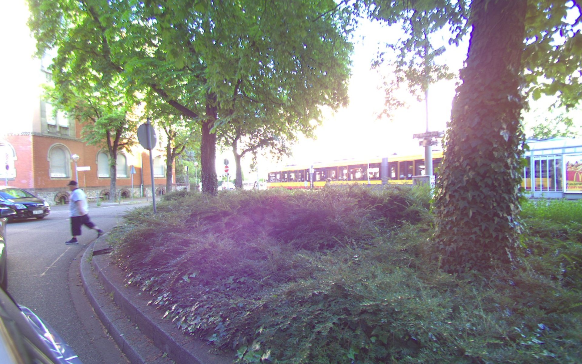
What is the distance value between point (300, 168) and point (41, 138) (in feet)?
84.1

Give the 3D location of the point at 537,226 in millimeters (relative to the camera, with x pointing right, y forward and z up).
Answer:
(2441, 2937, -432)

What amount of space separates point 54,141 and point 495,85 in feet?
94.6

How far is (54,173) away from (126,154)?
7.62m

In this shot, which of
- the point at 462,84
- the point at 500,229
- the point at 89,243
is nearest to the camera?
the point at 500,229

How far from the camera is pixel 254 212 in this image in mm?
5803

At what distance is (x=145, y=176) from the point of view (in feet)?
107

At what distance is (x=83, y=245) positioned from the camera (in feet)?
25.6

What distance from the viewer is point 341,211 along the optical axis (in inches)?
203

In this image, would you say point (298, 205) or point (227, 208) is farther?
point (298, 205)

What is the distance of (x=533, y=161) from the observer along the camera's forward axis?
293cm

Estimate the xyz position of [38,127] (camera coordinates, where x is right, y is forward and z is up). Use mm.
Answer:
(-18347, 22365, 3867)

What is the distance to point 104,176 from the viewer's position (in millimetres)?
28631

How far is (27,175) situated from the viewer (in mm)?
21887

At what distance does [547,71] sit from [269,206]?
4463 mm

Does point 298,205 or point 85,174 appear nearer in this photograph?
point 298,205

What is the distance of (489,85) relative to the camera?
3.01m

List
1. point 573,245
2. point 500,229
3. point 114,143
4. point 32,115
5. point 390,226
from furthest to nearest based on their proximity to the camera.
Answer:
1. point 114,143
2. point 32,115
3. point 390,226
4. point 573,245
5. point 500,229

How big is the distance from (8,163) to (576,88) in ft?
87.6

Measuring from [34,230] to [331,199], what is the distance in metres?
11.1

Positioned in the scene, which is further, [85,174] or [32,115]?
[85,174]

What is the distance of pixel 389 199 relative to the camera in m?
6.21

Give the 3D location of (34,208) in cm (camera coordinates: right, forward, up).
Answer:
(-1128, 1352, -121)
